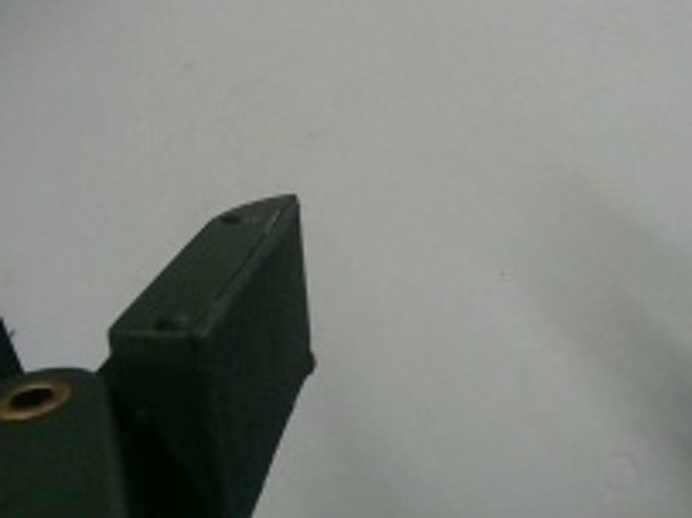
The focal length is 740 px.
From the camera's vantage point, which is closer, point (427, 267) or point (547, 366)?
point (547, 366)

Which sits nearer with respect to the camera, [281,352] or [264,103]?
[281,352]

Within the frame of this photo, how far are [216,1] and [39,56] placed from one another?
0.080 metres

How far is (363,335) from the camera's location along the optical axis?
175 mm

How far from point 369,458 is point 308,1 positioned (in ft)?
0.487

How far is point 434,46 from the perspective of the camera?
0.205m

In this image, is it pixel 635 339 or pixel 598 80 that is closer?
pixel 635 339

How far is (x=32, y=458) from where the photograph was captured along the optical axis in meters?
0.068

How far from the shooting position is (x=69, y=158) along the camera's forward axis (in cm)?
26.3

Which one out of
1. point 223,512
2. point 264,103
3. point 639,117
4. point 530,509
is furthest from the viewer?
point 264,103

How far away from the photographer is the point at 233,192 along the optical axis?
0.218m

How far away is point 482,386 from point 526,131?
65 millimetres

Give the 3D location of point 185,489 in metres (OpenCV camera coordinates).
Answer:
(-0.016, 0.023, 0.078)

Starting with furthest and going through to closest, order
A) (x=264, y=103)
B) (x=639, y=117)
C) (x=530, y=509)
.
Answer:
(x=264, y=103)
(x=639, y=117)
(x=530, y=509)

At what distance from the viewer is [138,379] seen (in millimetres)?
76

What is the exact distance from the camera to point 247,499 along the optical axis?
84 millimetres

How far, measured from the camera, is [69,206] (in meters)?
0.251

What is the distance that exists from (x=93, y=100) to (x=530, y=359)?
0.187m

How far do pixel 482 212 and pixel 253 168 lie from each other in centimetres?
7.4

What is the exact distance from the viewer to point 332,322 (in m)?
0.181

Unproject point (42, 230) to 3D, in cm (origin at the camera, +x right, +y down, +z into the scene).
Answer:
(-9.3, -0.9, 25.2)

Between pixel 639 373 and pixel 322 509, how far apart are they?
0.239ft

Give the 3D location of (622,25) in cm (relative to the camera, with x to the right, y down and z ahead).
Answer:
(6.9, -5.9, 17.7)
